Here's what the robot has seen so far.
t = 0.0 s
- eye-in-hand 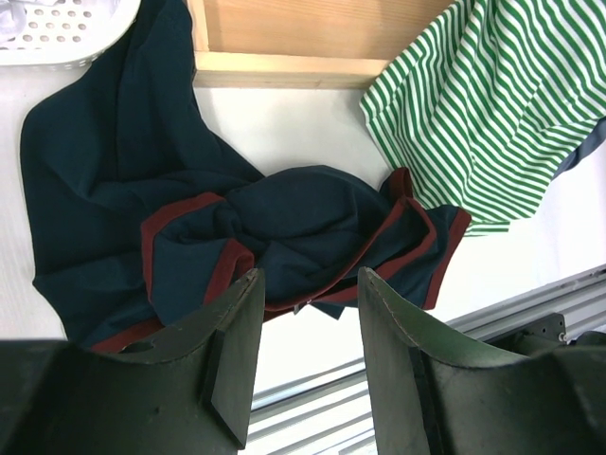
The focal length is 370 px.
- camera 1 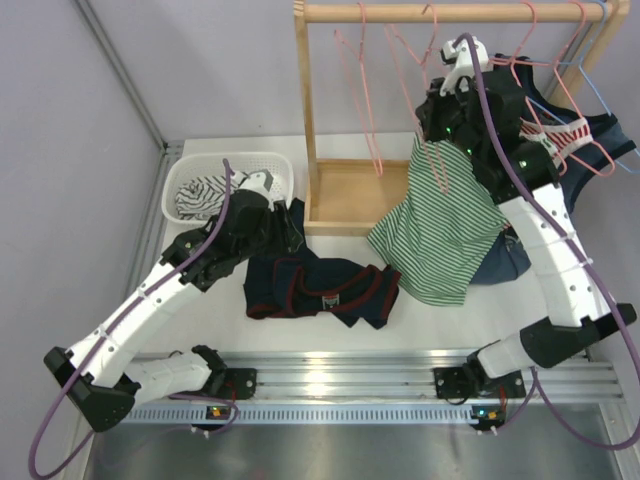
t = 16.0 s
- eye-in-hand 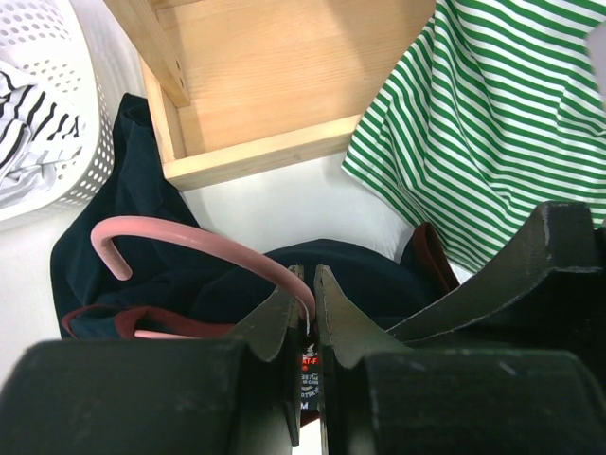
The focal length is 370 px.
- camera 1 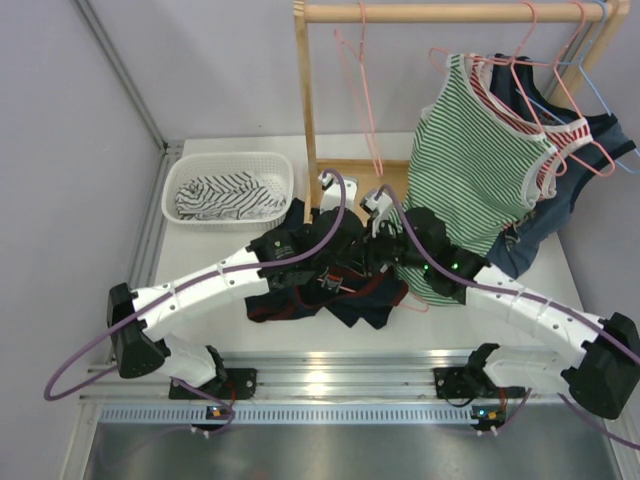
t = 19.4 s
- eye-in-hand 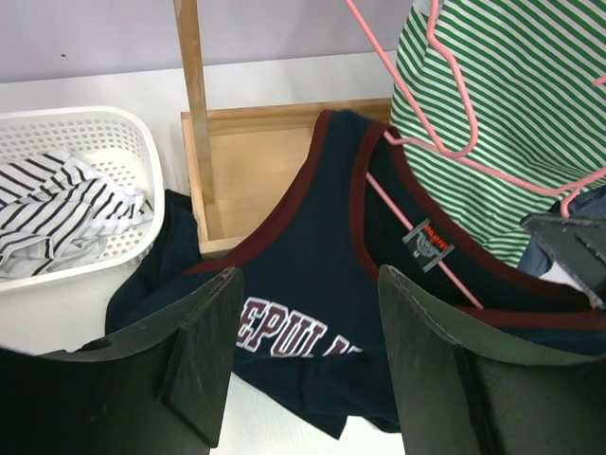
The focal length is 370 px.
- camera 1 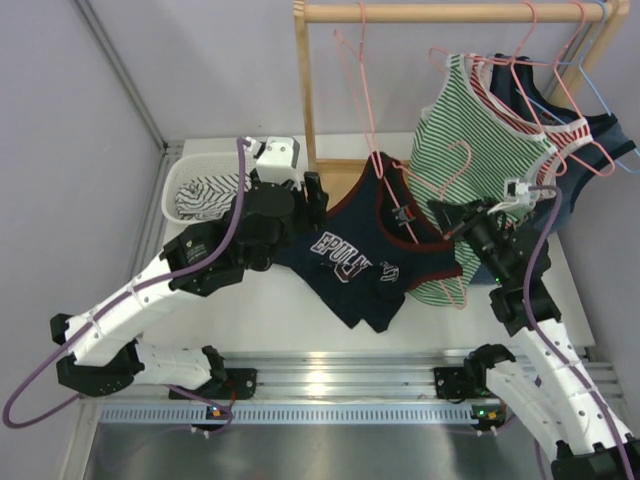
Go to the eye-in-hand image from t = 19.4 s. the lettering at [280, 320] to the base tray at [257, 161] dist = 0.300 metres
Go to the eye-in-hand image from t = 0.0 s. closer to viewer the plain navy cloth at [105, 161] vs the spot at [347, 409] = the plain navy cloth at [105, 161]
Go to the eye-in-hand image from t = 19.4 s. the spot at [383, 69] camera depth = 0.765 metres
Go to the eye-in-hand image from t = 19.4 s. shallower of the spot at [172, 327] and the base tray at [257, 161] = the spot at [172, 327]
